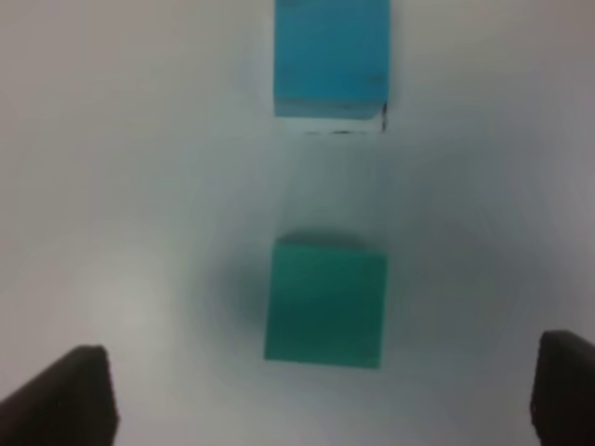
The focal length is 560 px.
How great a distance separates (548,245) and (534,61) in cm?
7.7

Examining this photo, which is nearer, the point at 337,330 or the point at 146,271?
the point at 337,330

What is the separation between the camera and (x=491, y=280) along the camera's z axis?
23.3 cm

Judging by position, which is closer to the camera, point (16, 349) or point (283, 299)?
point (283, 299)

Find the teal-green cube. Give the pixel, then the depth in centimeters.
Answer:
(325, 305), 19.5 centimeters

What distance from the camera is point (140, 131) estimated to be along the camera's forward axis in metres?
0.23

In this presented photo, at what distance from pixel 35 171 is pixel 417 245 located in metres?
0.16

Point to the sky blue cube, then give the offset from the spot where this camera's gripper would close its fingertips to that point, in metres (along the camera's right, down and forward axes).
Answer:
(332,56), offset (0.009, -0.088, 0.076)

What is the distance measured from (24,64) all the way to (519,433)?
0.25 metres

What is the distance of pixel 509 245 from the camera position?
0.769ft

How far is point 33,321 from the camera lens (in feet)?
0.74

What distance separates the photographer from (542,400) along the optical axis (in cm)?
11.6

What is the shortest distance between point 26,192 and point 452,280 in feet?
0.57

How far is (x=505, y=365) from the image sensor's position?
232mm

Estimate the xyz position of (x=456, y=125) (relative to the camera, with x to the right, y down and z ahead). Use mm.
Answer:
(65, -41, 235)

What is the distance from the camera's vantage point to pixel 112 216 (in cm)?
22.8

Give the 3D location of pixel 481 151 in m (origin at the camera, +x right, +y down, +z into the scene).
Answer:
(0.075, -0.030, 0.235)

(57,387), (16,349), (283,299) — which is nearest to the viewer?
(57,387)

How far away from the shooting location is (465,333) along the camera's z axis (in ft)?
0.76
